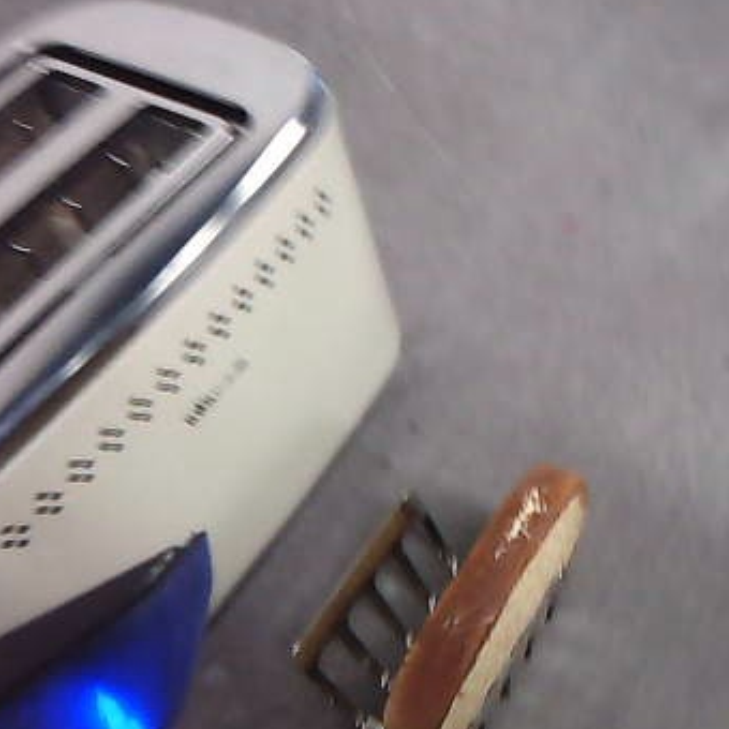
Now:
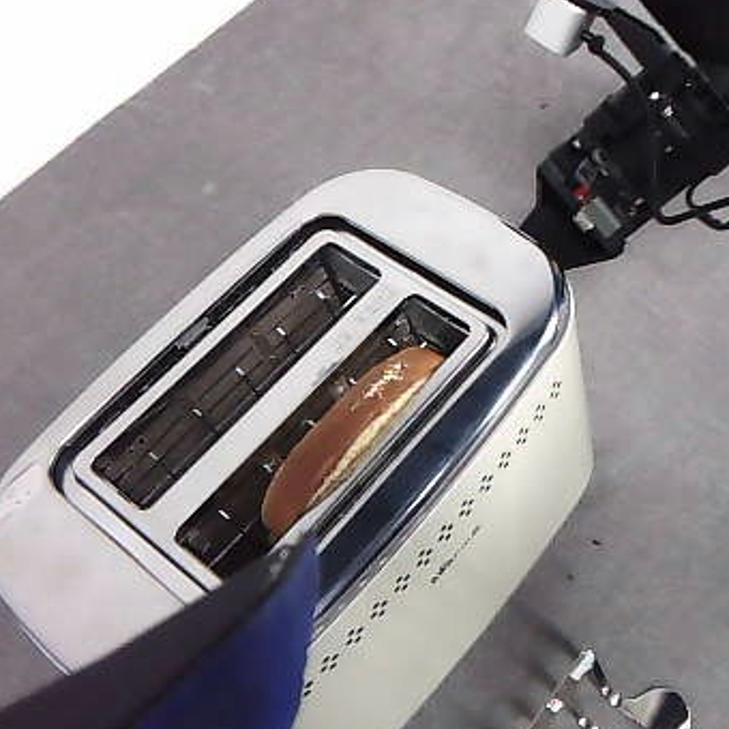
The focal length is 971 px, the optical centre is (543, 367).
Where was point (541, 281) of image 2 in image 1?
[296, 78]
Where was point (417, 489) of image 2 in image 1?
[144, 284]
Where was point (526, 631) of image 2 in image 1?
[339, 527]
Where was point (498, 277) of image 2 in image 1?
[241, 80]
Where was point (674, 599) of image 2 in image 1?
[501, 472]
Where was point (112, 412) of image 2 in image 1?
out of view
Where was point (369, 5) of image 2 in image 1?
out of view
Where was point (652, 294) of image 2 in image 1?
[459, 189]
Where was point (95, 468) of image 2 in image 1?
out of view
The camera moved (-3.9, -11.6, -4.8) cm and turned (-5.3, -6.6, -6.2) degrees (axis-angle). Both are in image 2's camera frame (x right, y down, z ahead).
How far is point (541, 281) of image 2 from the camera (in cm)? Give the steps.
Same point in image 1: (296, 78)
Lens distortion: small
Corrected for the turn = (296, 78) rotated by (5.3, 6.6, 6.2) degrees = (443, -35)
Disparity in y = -35 - 281 = -316 px
Pixels from centre = -35 - 367 = -402 px
Depth = (focal length × move down - pixels from centre × move ahead) / disparity = (971 × (-11.6) - (-402) × (-4.8)) / (-316) = (-11263.6 - 1929.6) / (-316) = -13193.2 / (-316) = 41.8 cm
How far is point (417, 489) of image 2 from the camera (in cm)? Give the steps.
Same point in image 1: (144, 284)
Lens distortion: small
Corrected for the turn = (144, 284) rotated by (5.3, 6.6, 6.2) degrees = (280, 162)
Disparity in y = 162 - 489 = -327 px
Pixels from centre = 162 - 367 = -205 px
Depth = (focal length × move down - pixels from centre × move ahead) / disparity = (971 × (-11.6) - (-205) × (-4.8)) / (-327) = (-11263.6 - 984) / (-327) = -12247.6 / (-327) = 37.5 cm
